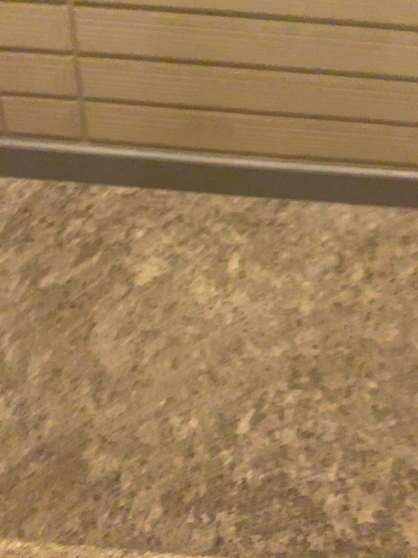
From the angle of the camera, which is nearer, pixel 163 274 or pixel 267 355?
pixel 267 355

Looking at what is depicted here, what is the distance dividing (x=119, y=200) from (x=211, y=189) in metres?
0.72

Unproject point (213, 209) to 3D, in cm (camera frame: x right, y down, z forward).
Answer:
(4, -49, 356)

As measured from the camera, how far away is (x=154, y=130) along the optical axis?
343cm

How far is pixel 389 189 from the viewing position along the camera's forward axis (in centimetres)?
364

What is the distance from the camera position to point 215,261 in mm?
3045

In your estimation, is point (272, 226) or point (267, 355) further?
point (272, 226)

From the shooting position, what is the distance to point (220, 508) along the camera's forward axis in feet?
5.82

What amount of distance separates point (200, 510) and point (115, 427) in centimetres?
51

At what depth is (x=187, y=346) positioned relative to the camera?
7.97ft

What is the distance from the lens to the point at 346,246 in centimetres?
330

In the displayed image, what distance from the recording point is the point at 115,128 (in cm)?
344

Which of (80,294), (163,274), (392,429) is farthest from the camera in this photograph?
(163,274)

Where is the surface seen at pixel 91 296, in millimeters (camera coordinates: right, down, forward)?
(-680, 136, 2697)

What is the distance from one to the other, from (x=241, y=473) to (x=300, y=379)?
59 cm

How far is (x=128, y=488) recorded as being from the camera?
5.95 feet

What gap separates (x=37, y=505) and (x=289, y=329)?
58.7 inches

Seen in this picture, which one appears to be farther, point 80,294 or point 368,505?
point 80,294

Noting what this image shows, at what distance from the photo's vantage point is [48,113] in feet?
11.2

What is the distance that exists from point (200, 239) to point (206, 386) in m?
1.27

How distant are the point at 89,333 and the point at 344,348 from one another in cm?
136

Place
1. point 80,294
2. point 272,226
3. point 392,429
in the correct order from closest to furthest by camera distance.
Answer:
1. point 392,429
2. point 80,294
3. point 272,226

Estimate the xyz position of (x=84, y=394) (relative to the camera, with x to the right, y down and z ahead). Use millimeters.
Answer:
(-571, 563, 2146)
